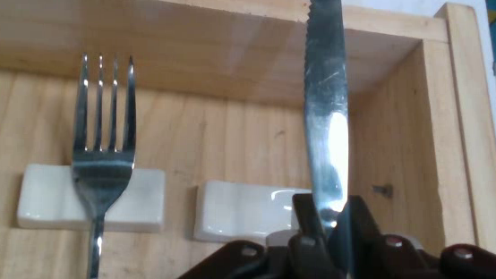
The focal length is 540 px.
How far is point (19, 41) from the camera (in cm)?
29.9
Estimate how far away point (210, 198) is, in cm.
29.8
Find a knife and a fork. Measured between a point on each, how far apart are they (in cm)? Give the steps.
Knife: pixel (324, 70), depth ≈ 17.6 cm
Fork: pixel (101, 171), depth ≈ 28.5 cm
Difference in the image plane ≈ 10.6 cm
Depth difference = 28.5 - 17.6 = 10.9 cm
Total distance = √(difference in the image plane² + depth difference²) = √(10.6² + 10.9²) = 15.2 cm
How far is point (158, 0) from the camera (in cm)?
26.3
